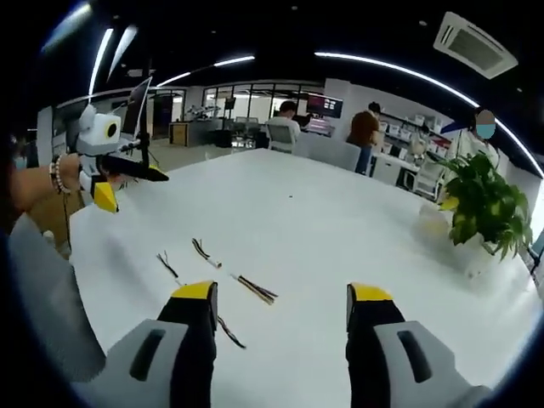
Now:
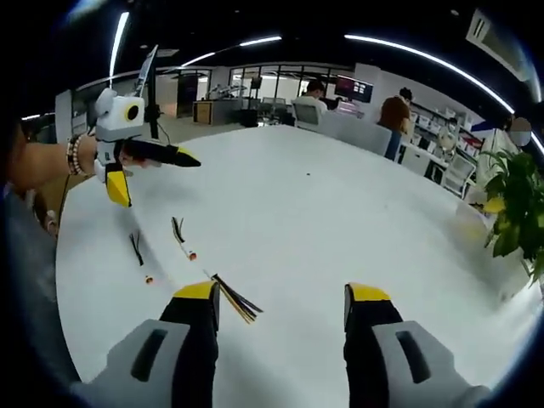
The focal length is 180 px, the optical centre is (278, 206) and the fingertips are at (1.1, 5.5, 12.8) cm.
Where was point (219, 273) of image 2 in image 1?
[242, 275]
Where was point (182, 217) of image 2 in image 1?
[199, 237]
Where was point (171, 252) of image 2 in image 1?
[198, 267]
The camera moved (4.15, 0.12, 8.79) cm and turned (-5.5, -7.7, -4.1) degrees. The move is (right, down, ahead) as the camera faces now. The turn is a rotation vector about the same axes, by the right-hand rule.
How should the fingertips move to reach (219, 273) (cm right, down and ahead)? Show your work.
Match in image 1: (242, 275)
Lens distortion: small
Corrected for the turn = (242, 275) rotated by (5.5, 7.7, 4.1) degrees = (263, 253)
Parallax in x = 263 - 219 = 44 px
Pixels from centre = 263 - 278 = -15 px
Depth = (focal length * move right - pixels from centre * move ahead) / parallax = (180 * 4.15 - (-15) * 8.79) / 44 = (747 - (-131.85)) / 44 = 878.85 / 44 = 20.0 cm
Right of the camera: about -7.1 cm
Down from the camera: about 8.1 cm
Offset = (right, down, depth) - fingertips = (-7.1, 8.1, 20.0) - (1.1, 5.5, 12.8) = (-8.2, 2.6, 7.2) cm
Between the fingers? no
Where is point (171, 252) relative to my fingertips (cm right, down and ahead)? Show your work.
Match in image 1: (198, 267)
Lens distortion: too large to triangulate
Depth by eye: about 20.1 cm
Right of the camera: about -14.1 cm
Down from the camera: about 6.1 cm
Offset = (right, down, depth) - fingertips = (-14.1, 6.1, 20.1) - (1.1, 5.5, 12.8) = (-15.2, 0.6, 7.3) cm
Between the fingers? no
